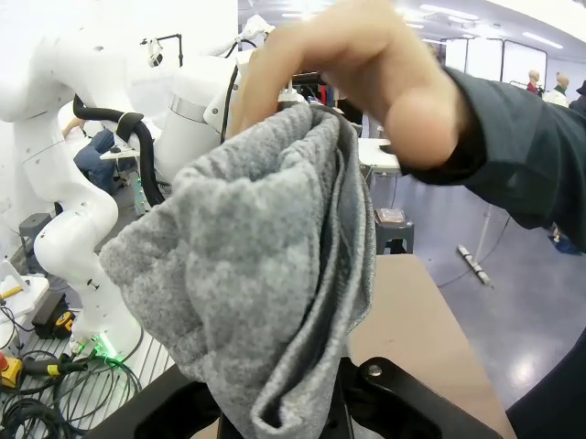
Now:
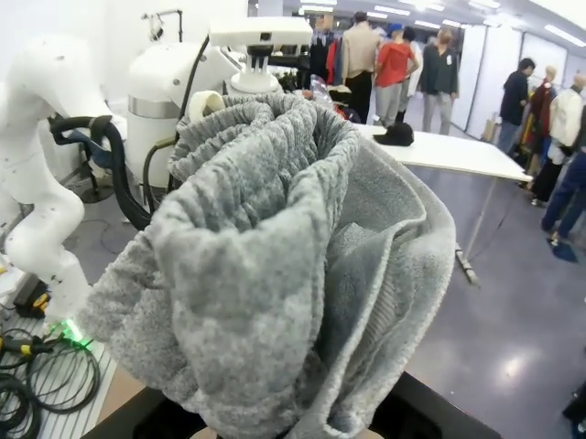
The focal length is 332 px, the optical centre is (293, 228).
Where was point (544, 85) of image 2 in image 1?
[529, 89]
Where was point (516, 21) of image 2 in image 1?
[495, 31]
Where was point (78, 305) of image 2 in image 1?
[113, 317]
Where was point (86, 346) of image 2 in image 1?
[123, 362]
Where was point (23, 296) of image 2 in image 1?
[43, 315]
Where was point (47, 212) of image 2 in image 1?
[79, 208]
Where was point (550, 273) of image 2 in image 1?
[556, 267]
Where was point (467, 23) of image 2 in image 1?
[447, 38]
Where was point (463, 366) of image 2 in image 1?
[490, 361]
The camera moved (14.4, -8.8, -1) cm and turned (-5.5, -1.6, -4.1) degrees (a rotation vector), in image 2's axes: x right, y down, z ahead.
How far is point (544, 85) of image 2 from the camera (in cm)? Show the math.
In image 1: (529, 89)
Lens distortion: too large to triangulate
Depth ≈ 272.5 cm
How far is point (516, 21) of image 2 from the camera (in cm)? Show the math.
In image 1: (495, 31)
Lens distortion: too large to triangulate
Depth ≈ 370.5 cm
